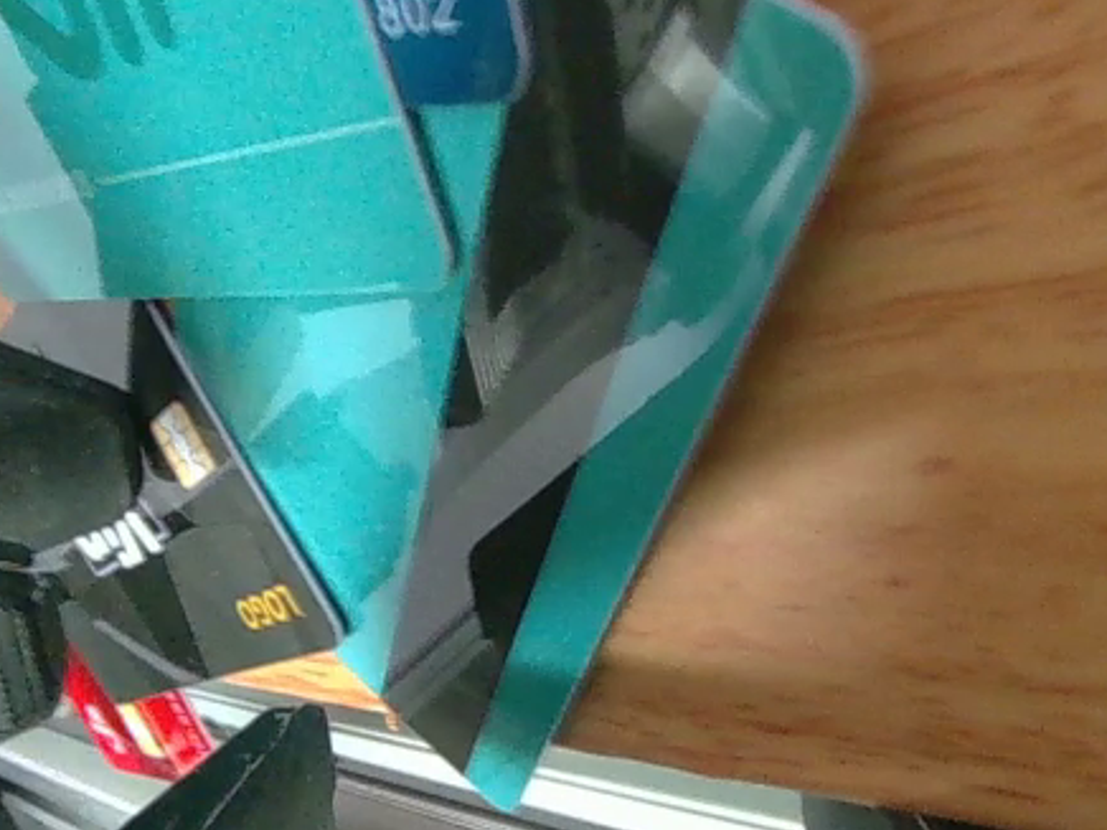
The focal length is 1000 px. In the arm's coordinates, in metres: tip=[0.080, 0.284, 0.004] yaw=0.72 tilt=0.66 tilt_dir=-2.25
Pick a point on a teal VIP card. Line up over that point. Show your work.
Teal VIP card: pixel (110, 13)
Spot straight below the gripper: (570, 765)
Error right in the picture ≈ -0.045 m
Error up in the picture ≈ 0.064 m
Picture right, in the arm's axes = (cos(yaw), sin(yaw)) = (cos(0.72), sin(0.72)) = (0.752, 0.659)
Picture up, in the arm's axes = (-sin(yaw), cos(yaw)) = (-0.659, 0.752)
Move = error right · picture right + error up · picture up = -0.045 · (0.752, 0.659) + 0.064 · (-0.659, 0.752) = (-0.076, 0.018) m
New position = tip + move = (0.080, 0.284) + (-0.076, 0.018) = (0.004, 0.302) m
Length of the move = √((-0.076)² + 0.018²) = 0.078 m
Lined up to begin with (within 0.02 m)? 0.078 ≥ 0.02, so no
